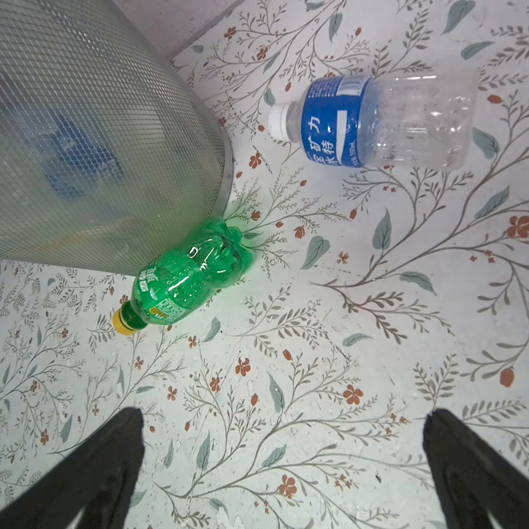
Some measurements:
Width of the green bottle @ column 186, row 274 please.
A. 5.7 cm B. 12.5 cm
A
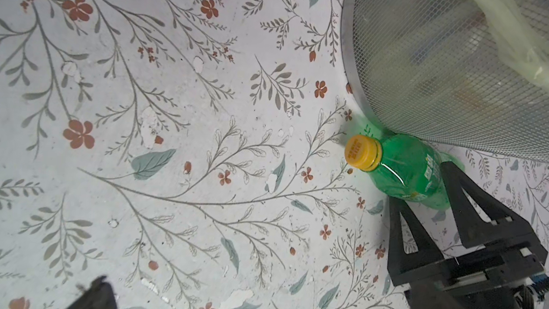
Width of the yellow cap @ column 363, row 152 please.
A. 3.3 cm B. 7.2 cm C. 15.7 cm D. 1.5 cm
A
